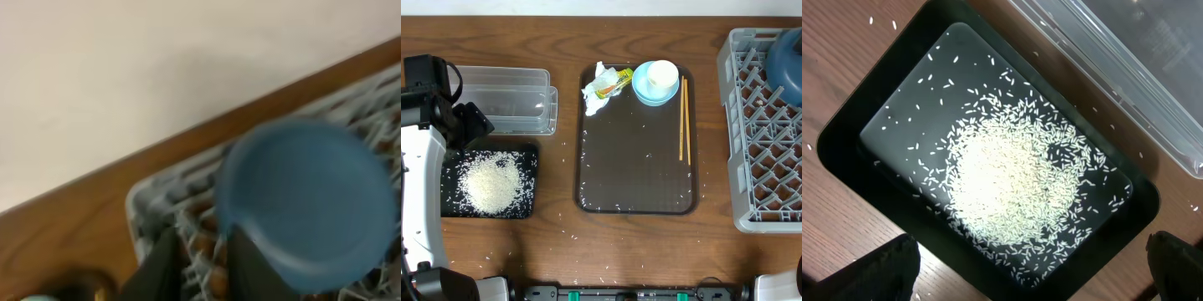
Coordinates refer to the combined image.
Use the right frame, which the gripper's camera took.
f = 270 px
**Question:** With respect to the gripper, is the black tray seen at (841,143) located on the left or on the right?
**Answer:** Left.

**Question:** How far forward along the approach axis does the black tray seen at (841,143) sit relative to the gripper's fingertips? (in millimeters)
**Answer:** 160 millimeters.

